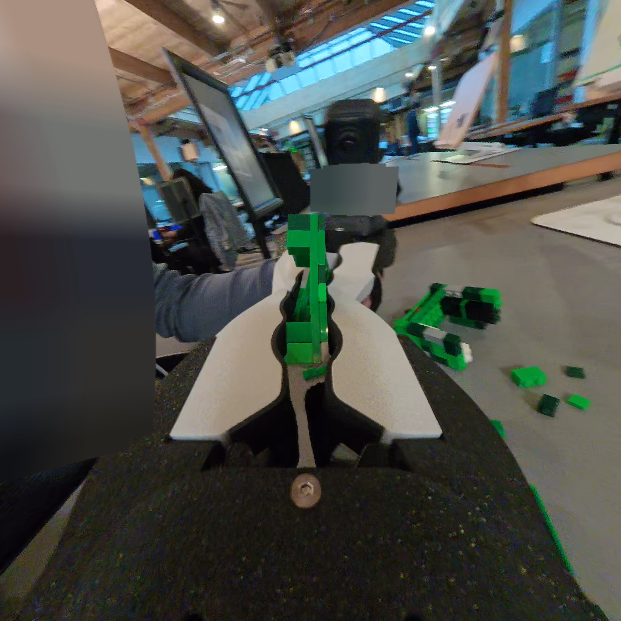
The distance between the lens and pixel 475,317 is 22.8 cm.
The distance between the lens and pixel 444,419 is 6.7 cm.
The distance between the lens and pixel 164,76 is 470.6 cm.
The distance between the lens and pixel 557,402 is 15.9 cm.
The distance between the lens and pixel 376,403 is 7.1 cm.
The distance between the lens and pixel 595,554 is 10.9 cm.
